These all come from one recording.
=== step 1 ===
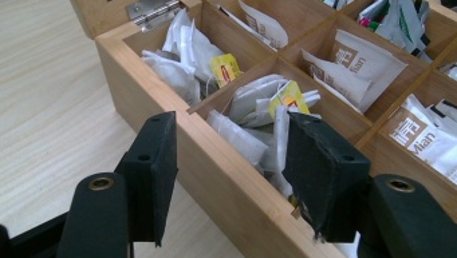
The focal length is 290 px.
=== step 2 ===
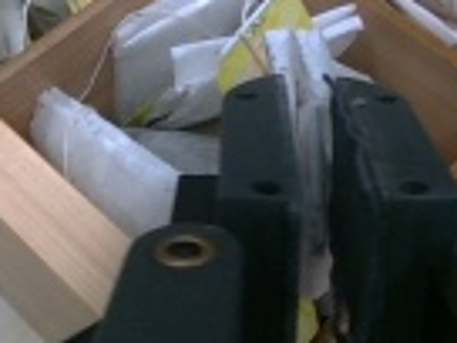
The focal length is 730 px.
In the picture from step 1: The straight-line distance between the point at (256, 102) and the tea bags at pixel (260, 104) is 0.3 cm.
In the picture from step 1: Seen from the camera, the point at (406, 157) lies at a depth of 15.5 cm.
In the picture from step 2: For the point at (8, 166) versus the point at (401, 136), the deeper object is the point at (8, 166).
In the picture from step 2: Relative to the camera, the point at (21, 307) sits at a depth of 17.0 cm.
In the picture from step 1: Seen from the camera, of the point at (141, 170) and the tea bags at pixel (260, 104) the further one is the tea bags at pixel (260, 104).
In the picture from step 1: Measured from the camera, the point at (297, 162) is 9.7 cm away.
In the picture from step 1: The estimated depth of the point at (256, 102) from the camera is 16.0 cm.
